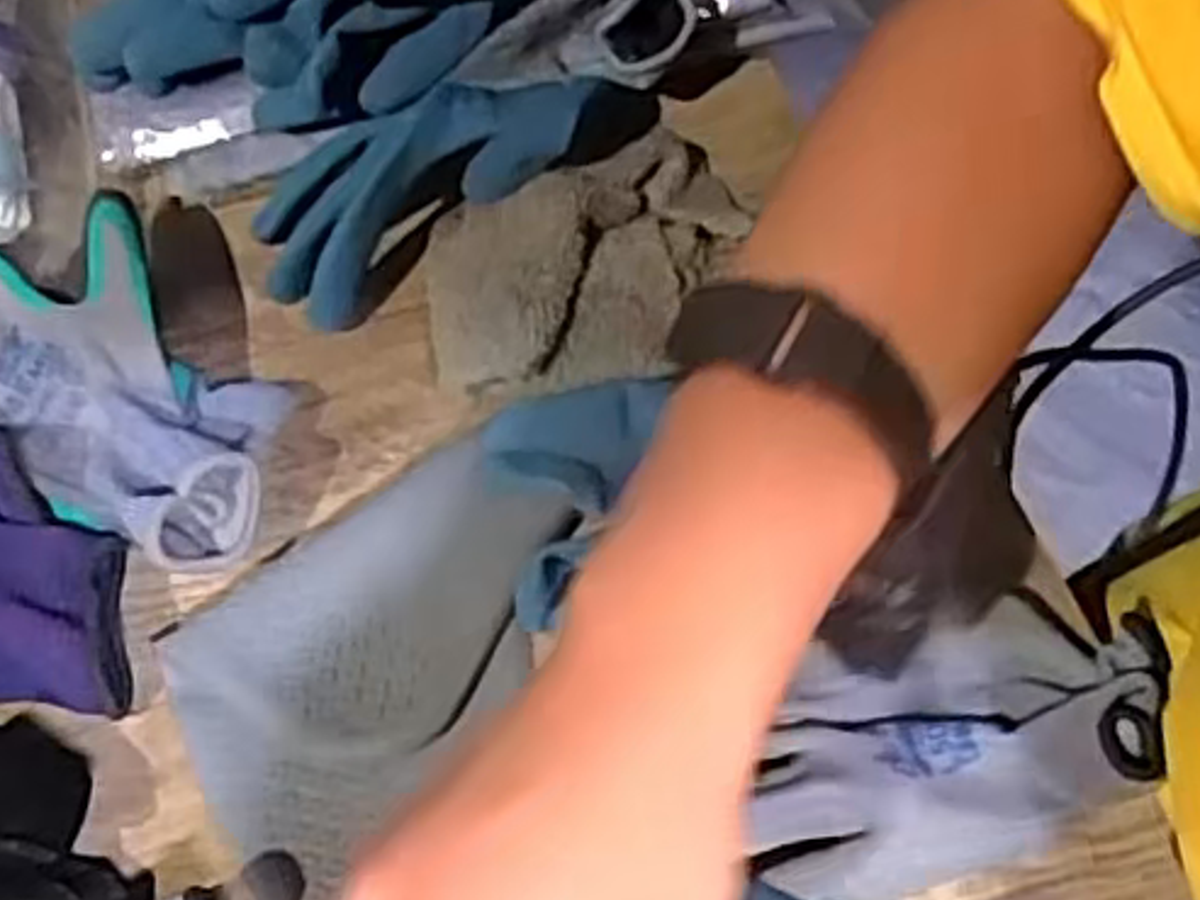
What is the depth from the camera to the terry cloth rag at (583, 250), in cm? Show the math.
Edge pixels: (429, 348), (748, 217)
Physical size across the view ≈ 14.3 cm
Size in pixels = √((748 - 429)² + (348 - 217)²) = 345 px
Focal length ≈ 1390 px
Depth = focal length · physical size / size in pixels = 1390 · 14.3 / 345 = 57.6 cm
